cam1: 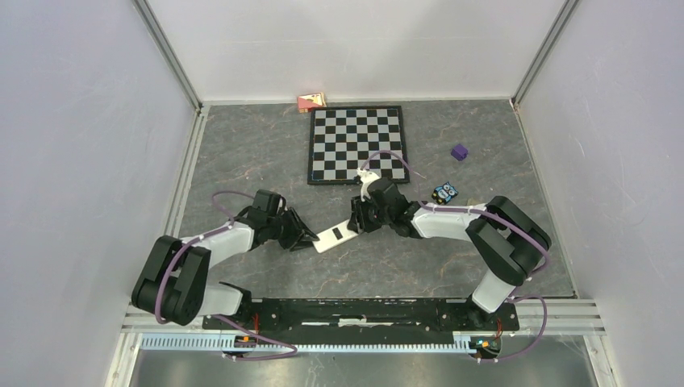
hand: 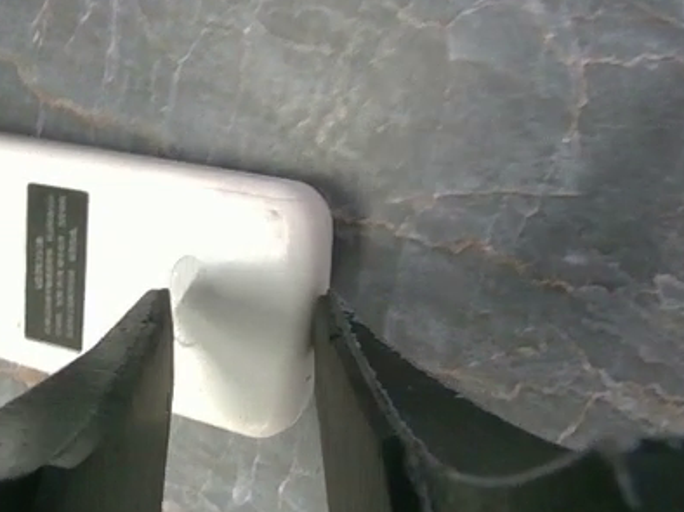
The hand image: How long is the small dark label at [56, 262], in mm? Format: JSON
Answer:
{"result_mm": 36}
